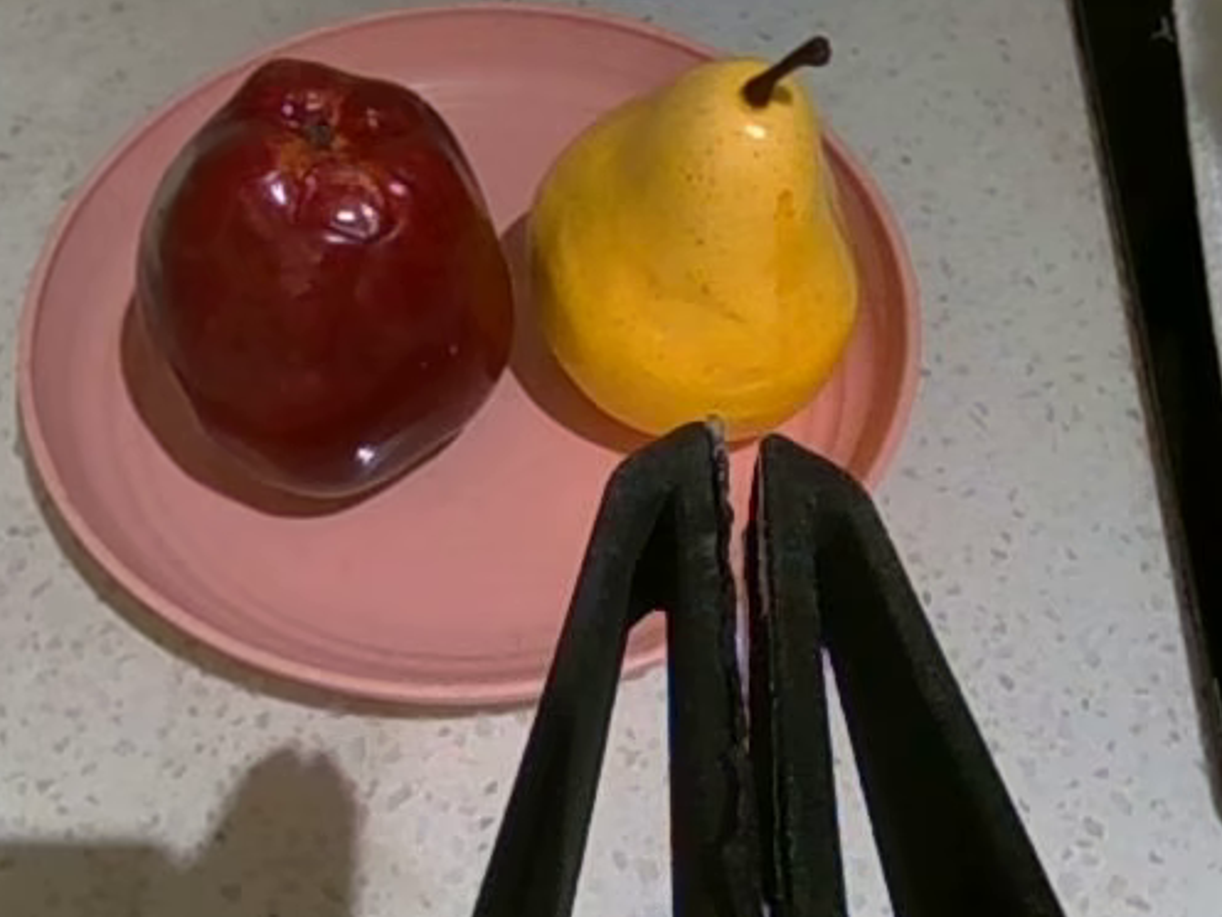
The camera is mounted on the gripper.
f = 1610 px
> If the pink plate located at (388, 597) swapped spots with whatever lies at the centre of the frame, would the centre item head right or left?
left
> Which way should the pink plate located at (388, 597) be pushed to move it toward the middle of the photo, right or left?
right
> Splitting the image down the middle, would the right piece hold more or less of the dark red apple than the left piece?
less
